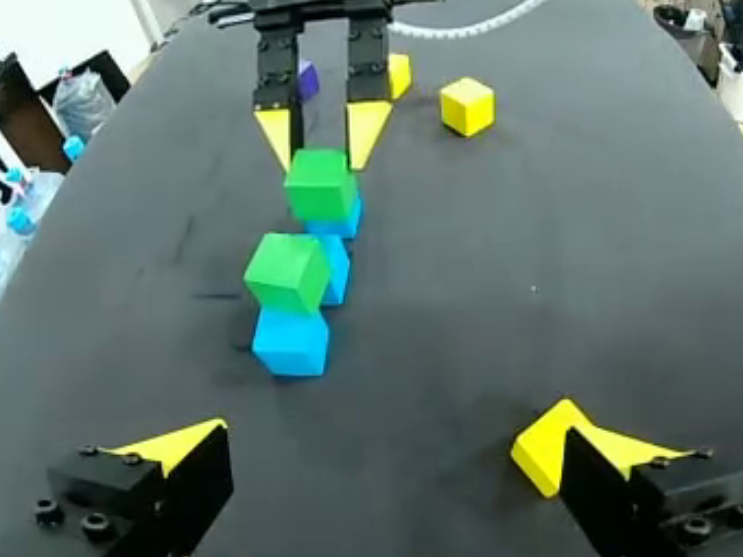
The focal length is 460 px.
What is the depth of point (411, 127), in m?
0.361
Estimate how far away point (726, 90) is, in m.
1.369
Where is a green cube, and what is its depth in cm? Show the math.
Pixel: (289, 271)
Edges: (248, 270), (328, 277)
Size in the image = √((328 - 248)² + (277 - 270)²) = 80 px
True size ≈ 4.0 cm
Depth = focal length × true size / size in the image = 460 × 4.0 / 80 = 23.0 cm
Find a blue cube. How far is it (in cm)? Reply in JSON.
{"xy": [293, 339], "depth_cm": 22.3}
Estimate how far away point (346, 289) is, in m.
0.274
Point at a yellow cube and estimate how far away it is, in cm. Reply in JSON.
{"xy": [468, 103], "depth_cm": 32.1}
